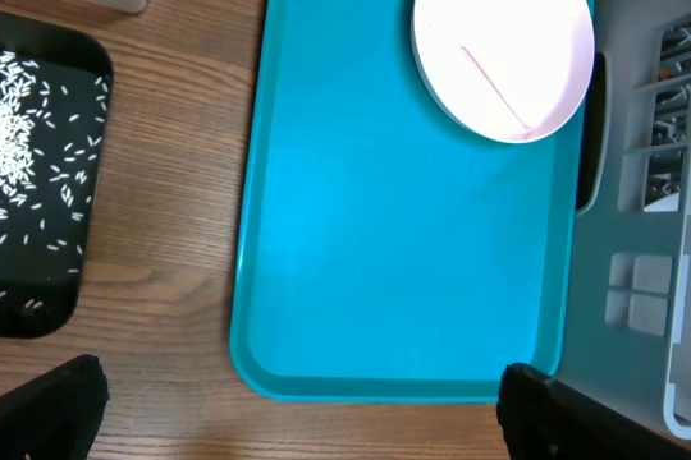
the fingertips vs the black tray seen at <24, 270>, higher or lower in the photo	Lower.
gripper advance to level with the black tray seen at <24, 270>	16 cm.
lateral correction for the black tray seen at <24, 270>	Left: 18 cm.
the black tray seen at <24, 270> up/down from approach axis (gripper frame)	Down: 7 cm.
